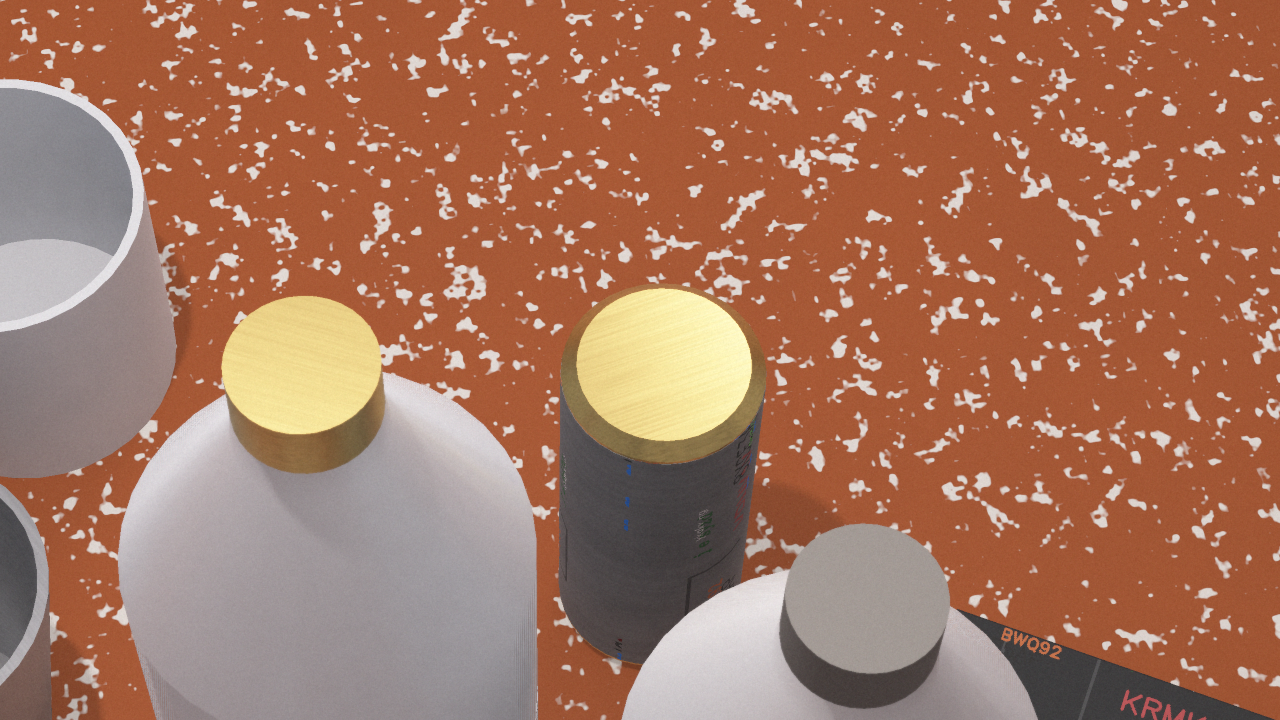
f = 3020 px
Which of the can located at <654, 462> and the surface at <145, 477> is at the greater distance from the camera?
Comparing how far the can located at <654, 462> and the surface at <145, 477> are from the camera, the farther is the can located at <654, 462>.
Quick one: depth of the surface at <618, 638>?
The distance between the lens and the surface at <618, 638> is 0.862 m.
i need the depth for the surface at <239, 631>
The photo places the surface at <239, 631> at a depth of 0.604 m.
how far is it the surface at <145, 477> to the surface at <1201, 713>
The distance from the surface at <145, 477> to the surface at <1201, 713> is 0.331 m.
